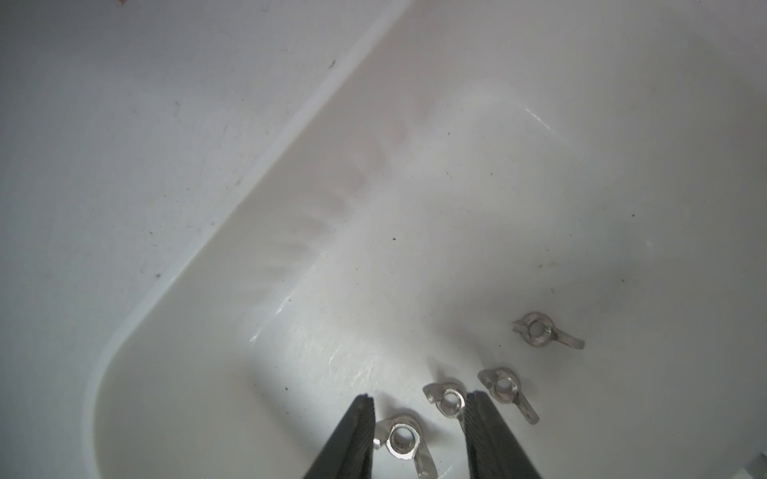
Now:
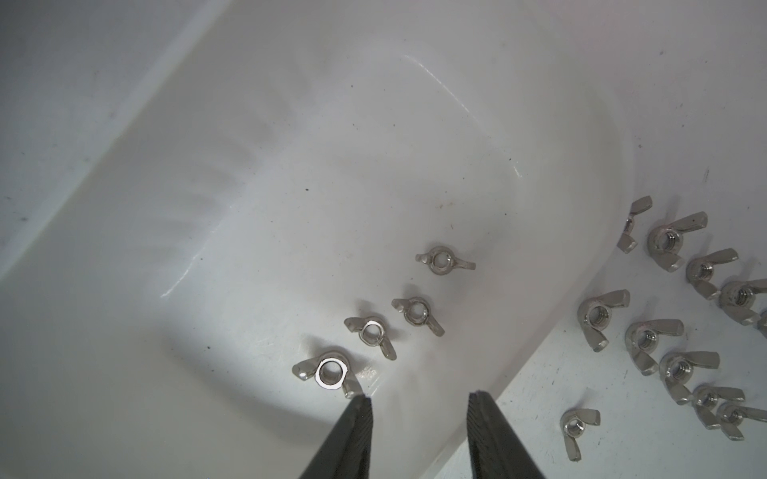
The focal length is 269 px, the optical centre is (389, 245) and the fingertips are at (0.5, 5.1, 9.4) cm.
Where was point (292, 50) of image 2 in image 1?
[394, 99]
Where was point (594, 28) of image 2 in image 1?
out of view
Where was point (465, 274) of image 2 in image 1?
[566, 350]
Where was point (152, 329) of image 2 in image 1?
[240, 364]
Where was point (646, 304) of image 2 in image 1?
out of view
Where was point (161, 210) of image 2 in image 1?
[262, 258]
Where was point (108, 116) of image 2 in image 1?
[234, 184]
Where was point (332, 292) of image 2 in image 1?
[410, 349]
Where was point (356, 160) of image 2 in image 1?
[447, 211]
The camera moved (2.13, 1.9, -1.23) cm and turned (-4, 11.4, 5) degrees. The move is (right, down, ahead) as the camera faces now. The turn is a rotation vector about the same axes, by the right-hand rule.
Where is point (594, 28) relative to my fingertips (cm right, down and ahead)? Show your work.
In image 1: out of view, so can't triangulate
Depth ≈ 16.7 cm
Right of the camera ≈ 12.7 cm
Down from the camera ≈ -12.6 cm
Offset = (right, down, depth) - fingertips = (12.7, -12.6, 16.7) - (0.5, 5.1, 9.4) = (12.2, -17.7, 7.3) cm
Between the fingers? no
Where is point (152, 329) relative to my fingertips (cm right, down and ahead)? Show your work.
In image 1: (240, 364)
Lens distortion: small
Without the rotation = (240, 364) rotated by (4, -11.4, -5) degrees = (179, 373)
Shift in y = 373 - 329 = 44 px
Pixels from centre = 373 - 245 = 128 px
Depth = (focal length · move down - pixels from centre · move ahead) / shift = (269 · 1.9 - 128 · (-1.23)) / 44 = (511.1 - (-157.44)) / 44 = 668.54 / 44 = 15.2 cm
Right of the camera ≈ -13.5 cm
Down from the camera ≈ 4.5 cm
Offset = (right, down, depth) - fingertips = (-13.5, 4.5, 15.2) - (0.5, 5.1, 9.4) = (-14.0, -0.6, 5.8) cm
Between the fingers? no
